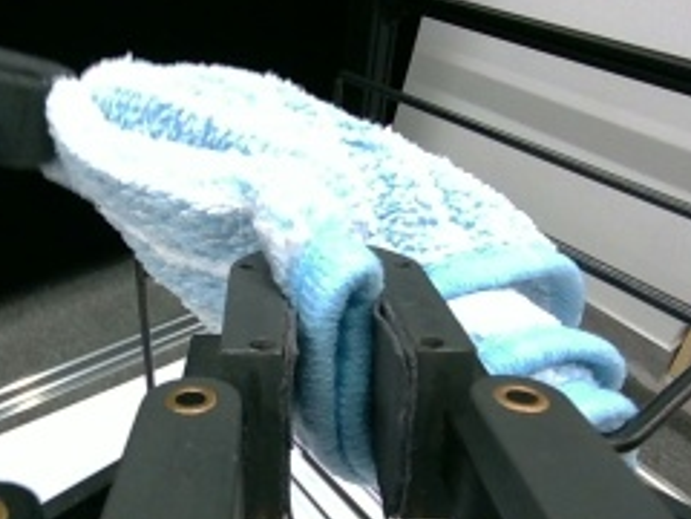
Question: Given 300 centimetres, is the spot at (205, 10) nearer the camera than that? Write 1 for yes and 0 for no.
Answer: 1

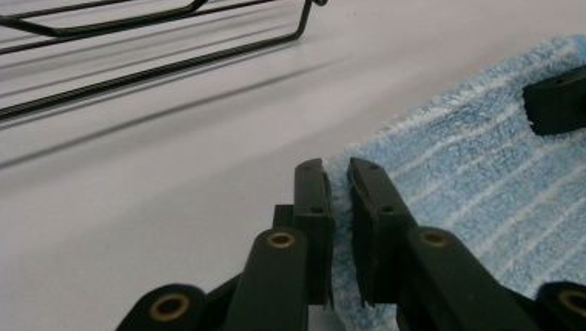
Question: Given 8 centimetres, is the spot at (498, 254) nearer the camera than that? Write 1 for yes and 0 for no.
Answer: 0

